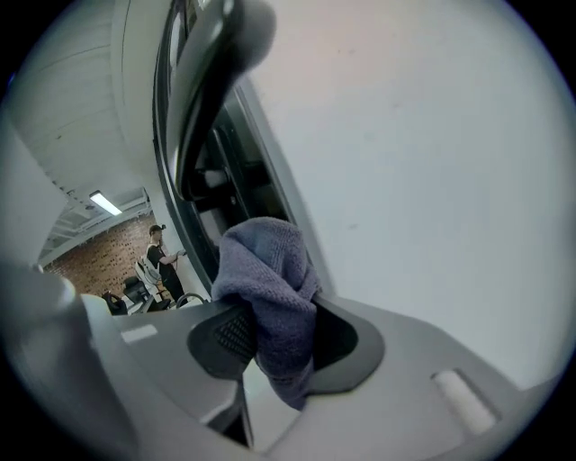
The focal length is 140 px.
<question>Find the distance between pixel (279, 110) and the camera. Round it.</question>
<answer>Somewhere near 8 centimeters.</answer>
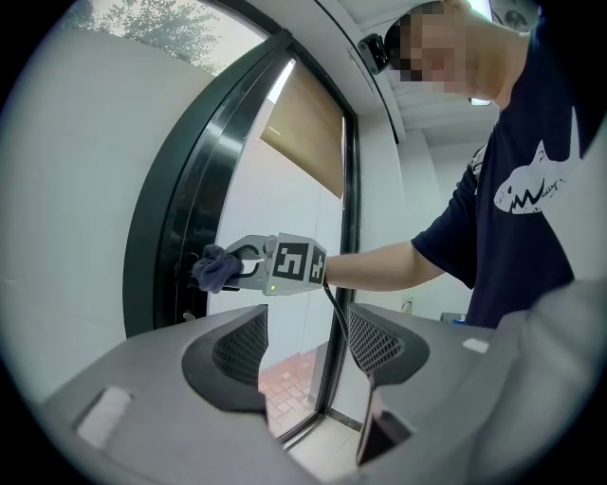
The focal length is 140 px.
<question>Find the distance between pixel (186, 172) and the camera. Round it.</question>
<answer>Somewhere near 26 centimeters.</answer>
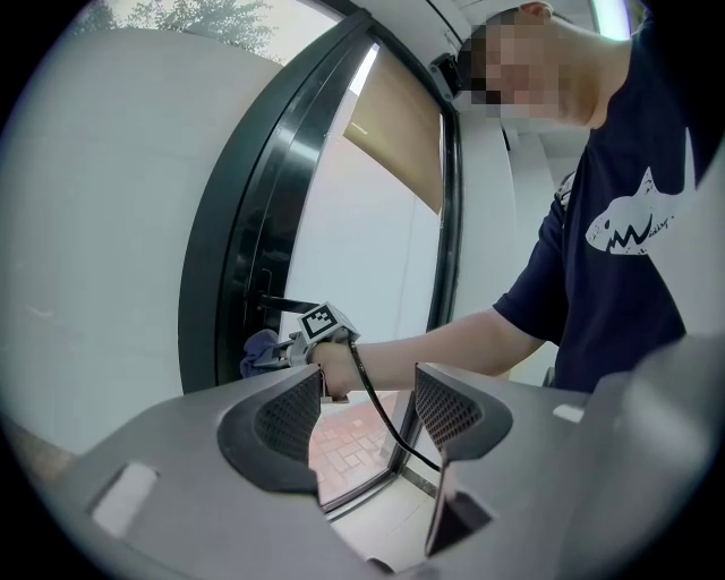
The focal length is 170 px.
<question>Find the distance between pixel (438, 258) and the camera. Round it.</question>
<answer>Somewhere near 79 centimeters.</answer>
